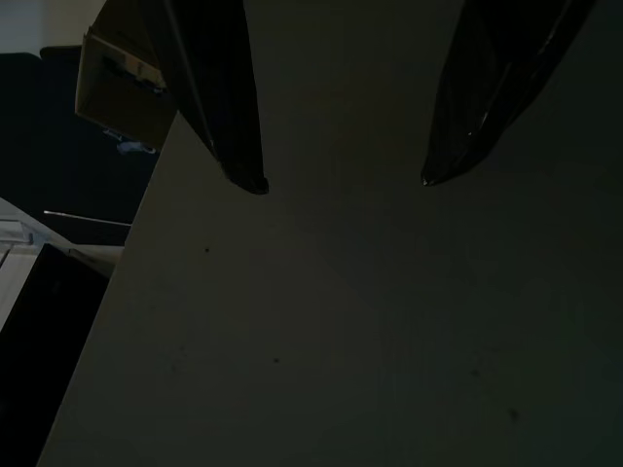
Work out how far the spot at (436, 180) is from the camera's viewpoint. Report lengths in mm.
The camera is 102 mm from the spot at (436, 180).
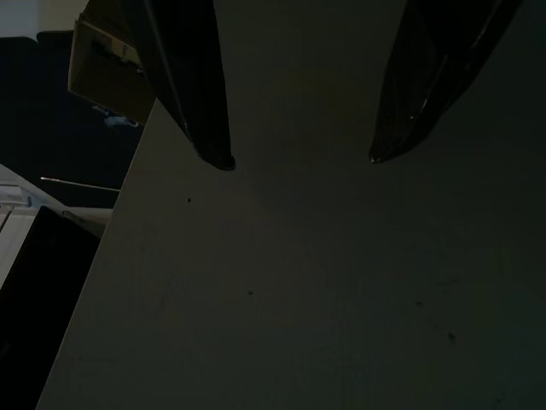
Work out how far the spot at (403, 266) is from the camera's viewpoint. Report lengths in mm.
The camera is 110 mm from the spot at (403, 266).
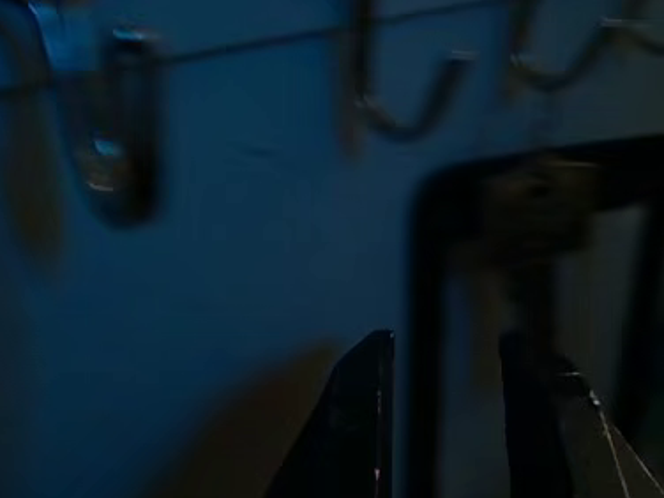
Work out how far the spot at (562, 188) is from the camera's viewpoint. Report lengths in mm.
The camera is 155 mm from the spot at (562, 188).
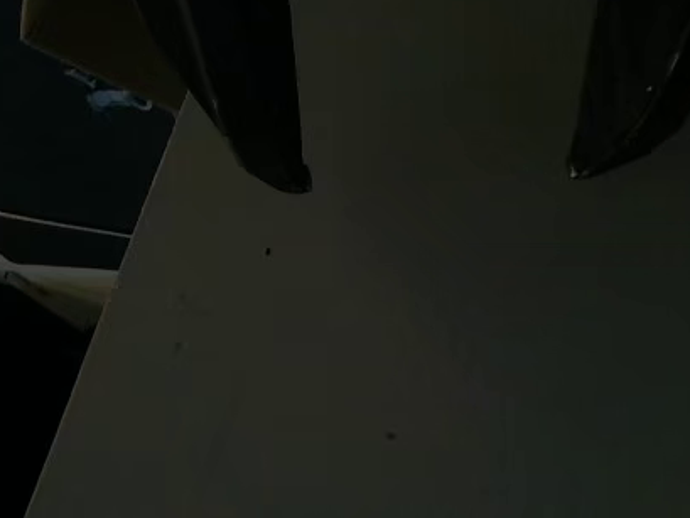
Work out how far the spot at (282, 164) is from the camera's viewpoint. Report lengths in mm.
The camera is 98 mm from the spot at (282, 164).
